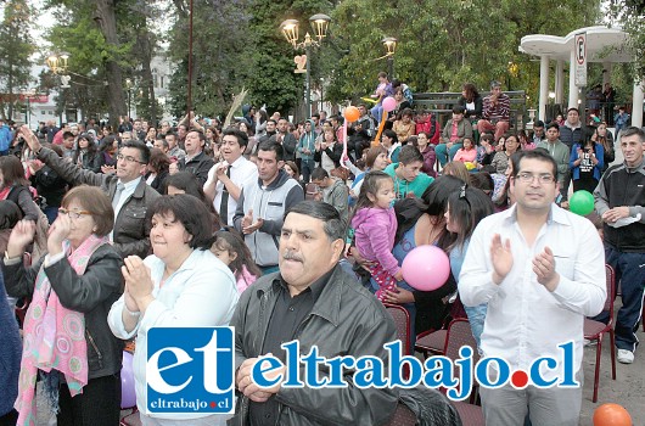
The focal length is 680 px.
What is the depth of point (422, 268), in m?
4.117
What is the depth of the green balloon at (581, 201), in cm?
637.9
